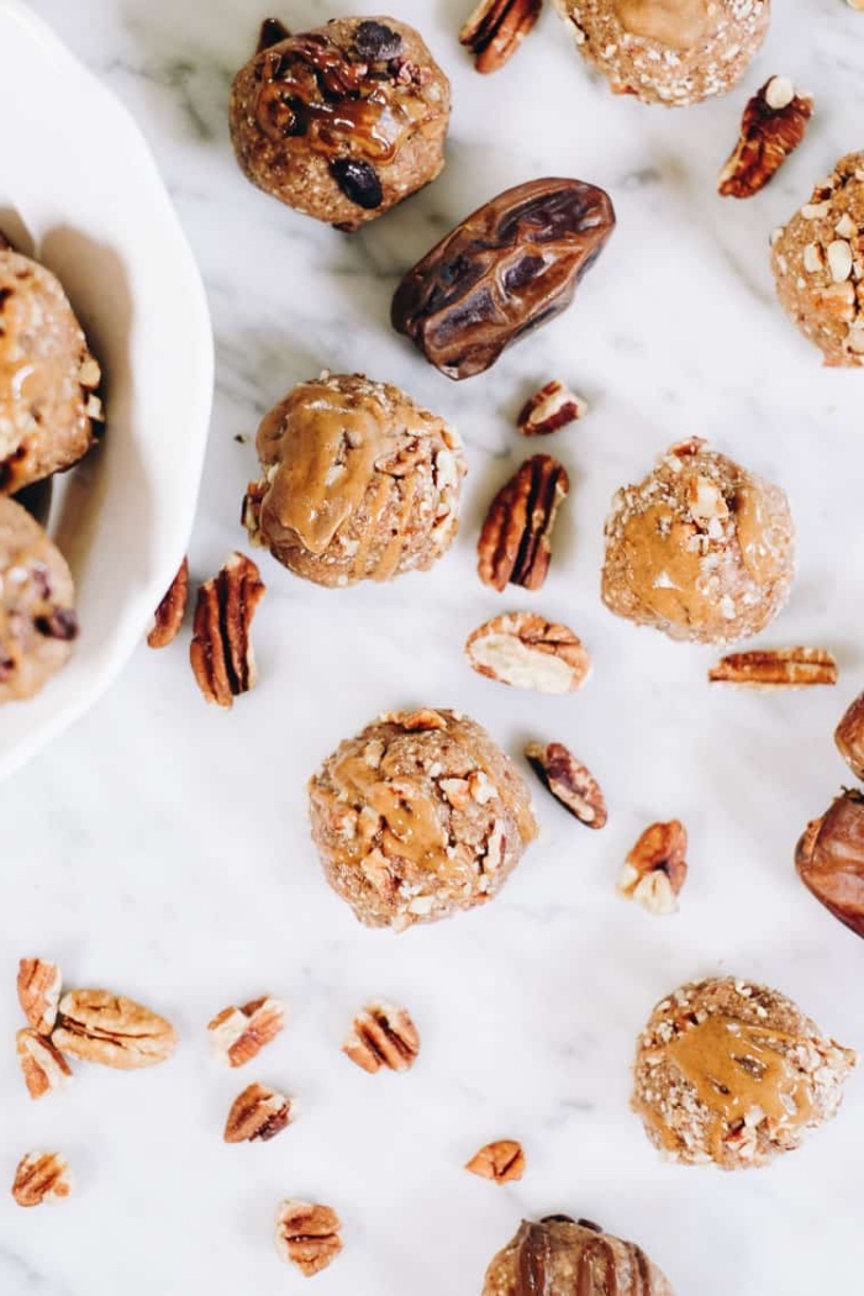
the pecan half at (226, 631) long side = 27 millimeters
the pitted date at (502, 273) long side = 41 millimeters
grip width for the energy ball at (419, 818) = 37 millimeters
the pitted date at (502, 273) - width = 22 millimeters
